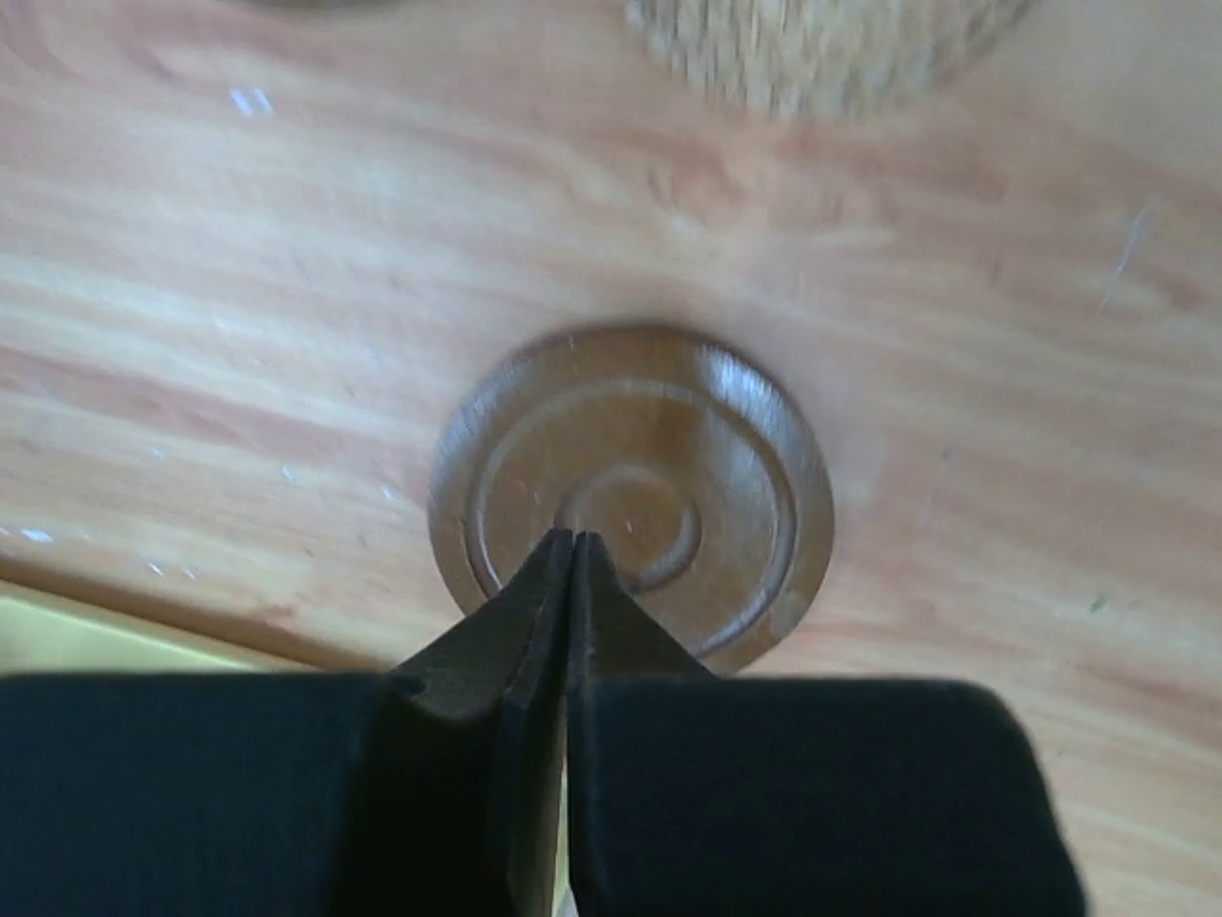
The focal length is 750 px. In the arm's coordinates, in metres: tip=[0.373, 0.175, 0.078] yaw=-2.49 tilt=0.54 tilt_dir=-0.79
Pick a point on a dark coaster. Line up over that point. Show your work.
Dark coaster: pixel (638, 434)
Going straight down, the gripper lands at: (595, 462)
Gap right in the image: about 0.012 m
Gap up in the image: about 0.009 m
Image right, in the arm's axes = (cos(yaw), sin(yaw)) = (cos(-2.49), sin(-2.49)) = (-0.795, -0.606)
Image up, in the arm's axes = (-sin(yaw), cos(yaw)) = (0.606, -0.795)
Move = gap right * image right + gap up * image up = 0.012 * (-0.795, -0.606) + 0.009 * (0.606, -0.795) = (-0.004, -0.014) m
Target = tip + move = (0.373, 0.175) + (-0.004, -0.014) = (0.369, 0.161) m
Length of the move = sqrt((-0.004)^2 + (-0.014)^2) = 0.015 m
Lined up before the move (within 0.02 m)? 0.015 < 0.02, so yes
